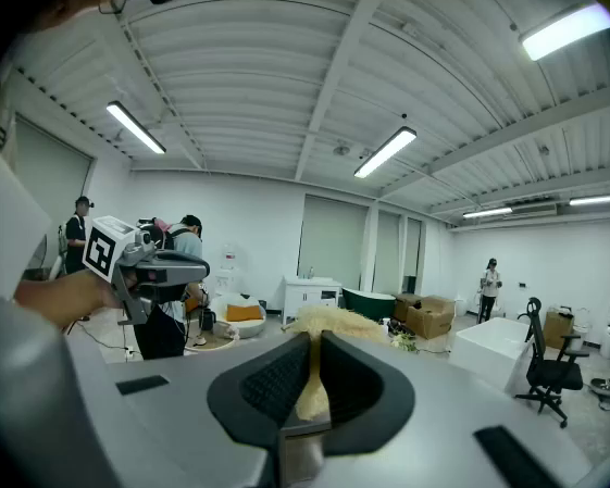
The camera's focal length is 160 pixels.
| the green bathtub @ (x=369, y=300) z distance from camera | 9.1 feet |
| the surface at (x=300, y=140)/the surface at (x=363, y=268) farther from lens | the surface at (x=363, y=268) |
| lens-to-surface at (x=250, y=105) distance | 5.1 feet |
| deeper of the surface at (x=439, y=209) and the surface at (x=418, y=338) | the surface at (x=439, y=209) |
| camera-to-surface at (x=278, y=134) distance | 6.8 feet |
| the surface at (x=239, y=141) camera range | 7.5 feet |
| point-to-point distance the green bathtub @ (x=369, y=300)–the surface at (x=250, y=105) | 11.3 feet |
